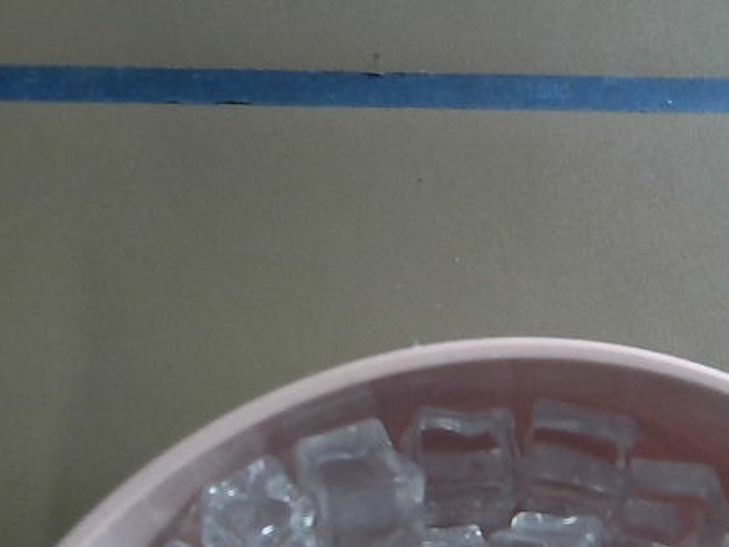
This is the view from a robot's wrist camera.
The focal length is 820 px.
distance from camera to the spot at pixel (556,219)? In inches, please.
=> It's about 9.2 inches away.
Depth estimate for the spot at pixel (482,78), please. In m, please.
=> Maybe 0.236 meters.
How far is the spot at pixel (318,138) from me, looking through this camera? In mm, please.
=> About 235 millimeters from the camera.
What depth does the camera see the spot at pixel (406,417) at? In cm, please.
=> Estimated at 18.2 centimeters.
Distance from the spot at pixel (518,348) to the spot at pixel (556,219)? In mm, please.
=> The distance is about 110 millimeters.
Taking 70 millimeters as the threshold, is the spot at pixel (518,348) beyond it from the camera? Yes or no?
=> Yes
